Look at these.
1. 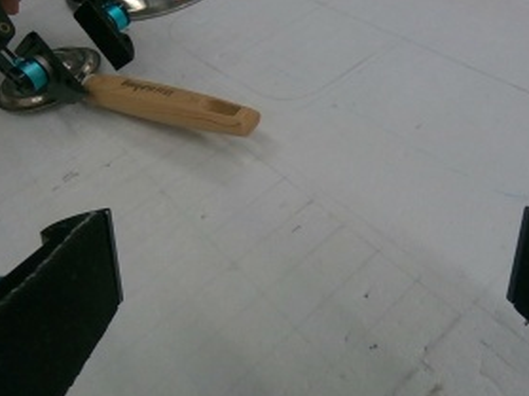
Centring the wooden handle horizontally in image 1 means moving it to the right.
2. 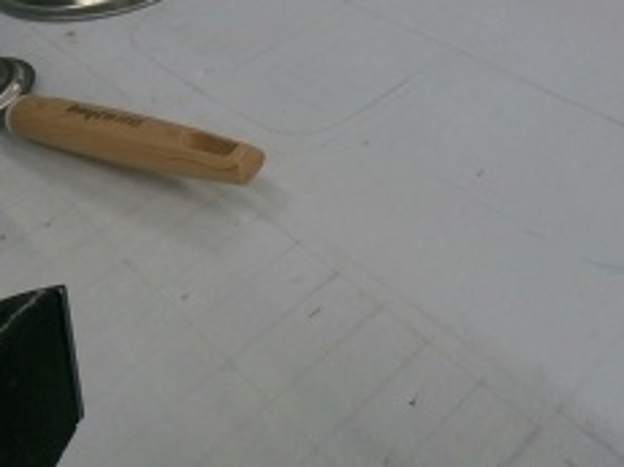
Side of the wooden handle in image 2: left.
